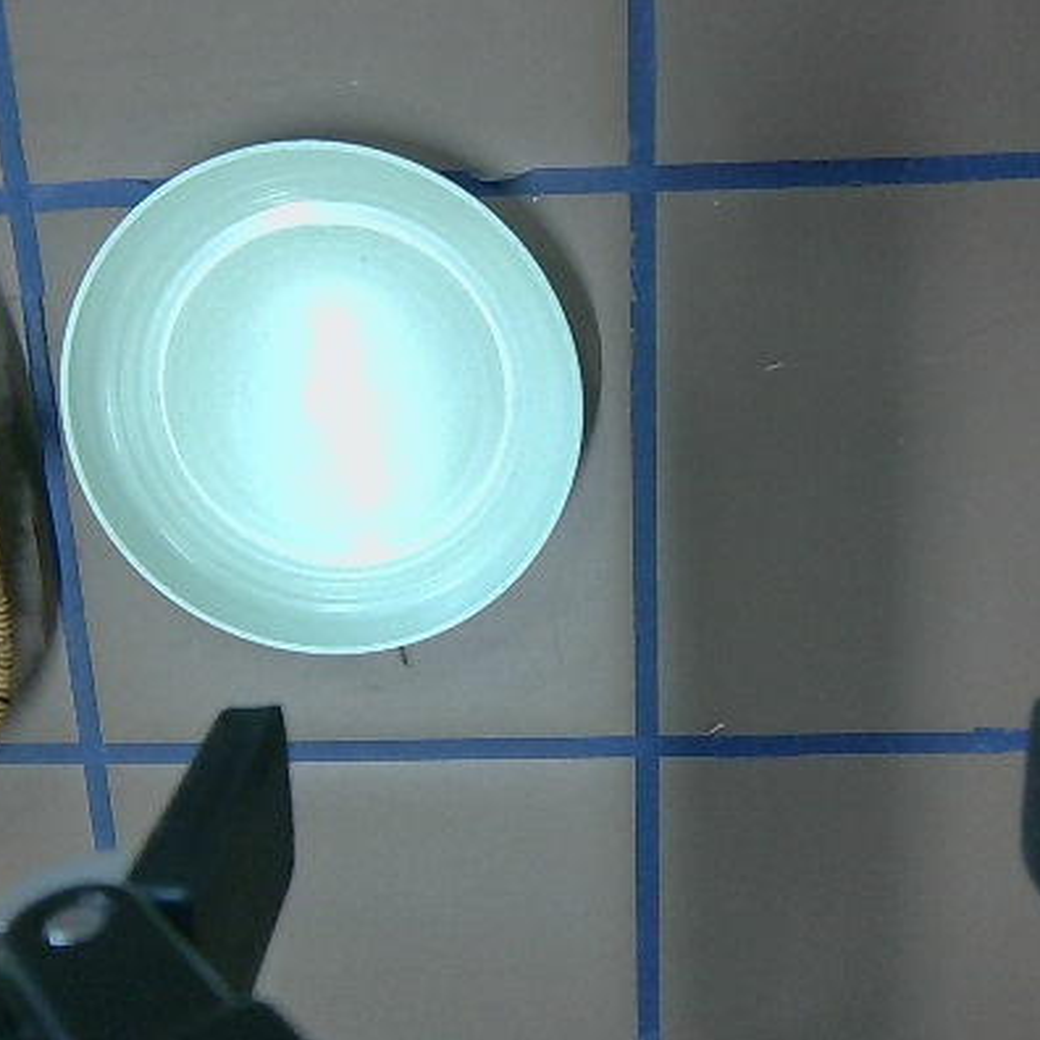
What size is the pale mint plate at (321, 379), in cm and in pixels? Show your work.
Physical span: about 19.4 cm
Edge pixels: (61, 397), (579, 397)
Span in pixels = 579 - 61 = 518 px
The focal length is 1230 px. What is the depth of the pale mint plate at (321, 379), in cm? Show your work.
Depth = focal length * physical span / span in pixels = 1230 * 19.4 / 518 = 46.1 cm
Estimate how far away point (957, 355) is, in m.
0.47
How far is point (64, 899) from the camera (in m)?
0.10
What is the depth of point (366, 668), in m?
0.51
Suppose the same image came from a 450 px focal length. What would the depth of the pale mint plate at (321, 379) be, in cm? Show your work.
Depth = focal length * physical span / span in pixels = 450 * 19.4 / 518 = 16.9 cm
